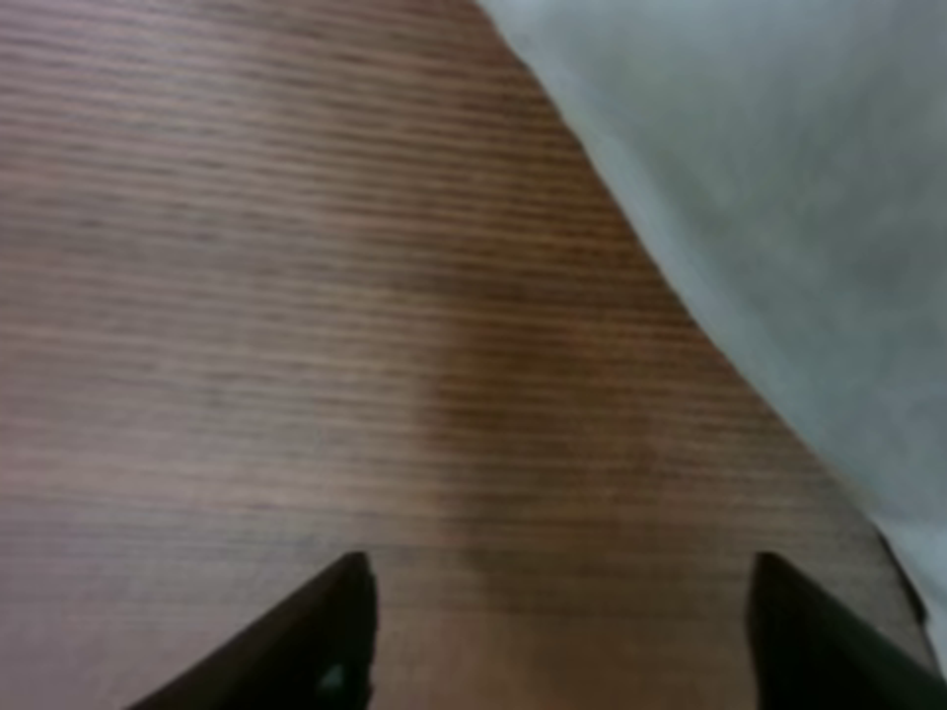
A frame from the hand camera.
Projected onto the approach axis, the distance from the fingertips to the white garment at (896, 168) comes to 35mm.
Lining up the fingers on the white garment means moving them 54mm to the right and 54mm up.
